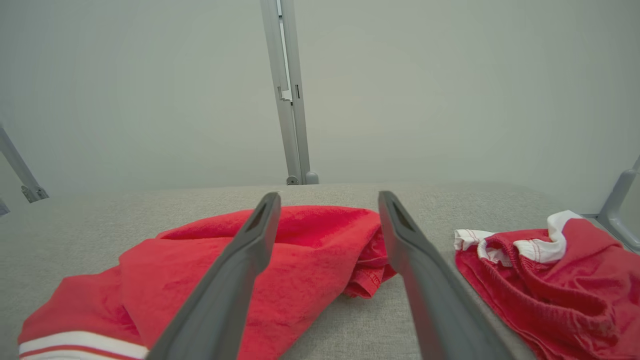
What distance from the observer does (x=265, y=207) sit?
3.86 inches

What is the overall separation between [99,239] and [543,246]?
20.87 inches

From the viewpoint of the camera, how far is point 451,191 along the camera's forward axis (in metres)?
0.404

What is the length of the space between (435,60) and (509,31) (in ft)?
0.558

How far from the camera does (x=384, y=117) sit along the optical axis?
26.23 inches

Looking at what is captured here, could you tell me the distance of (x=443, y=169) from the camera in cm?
71.7

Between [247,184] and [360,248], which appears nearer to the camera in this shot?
[360,248]

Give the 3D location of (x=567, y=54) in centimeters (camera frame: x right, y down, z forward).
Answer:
(58.8, -29.5, 54.7)

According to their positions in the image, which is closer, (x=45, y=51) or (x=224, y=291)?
(x=224, y=291)

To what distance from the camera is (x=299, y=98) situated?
0.668 meters

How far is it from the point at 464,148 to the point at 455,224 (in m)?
0.446

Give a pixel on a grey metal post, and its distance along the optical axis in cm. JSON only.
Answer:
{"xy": [285, 103], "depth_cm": 67.2}

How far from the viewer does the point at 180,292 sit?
19.6 cm

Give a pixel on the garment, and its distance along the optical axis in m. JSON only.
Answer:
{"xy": [304, 259], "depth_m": 0.194}

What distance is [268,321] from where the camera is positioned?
182mm

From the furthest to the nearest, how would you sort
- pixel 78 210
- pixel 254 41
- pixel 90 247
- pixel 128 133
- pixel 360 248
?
pixel 128 133
pixel 254 41
pixel 78 210
pixel 90 247
pixel 360 248

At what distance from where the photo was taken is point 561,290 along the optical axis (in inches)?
7.07

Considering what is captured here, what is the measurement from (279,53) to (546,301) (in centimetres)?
65.7

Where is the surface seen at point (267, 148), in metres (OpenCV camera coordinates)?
(-0.149, -0.091, 0.733)
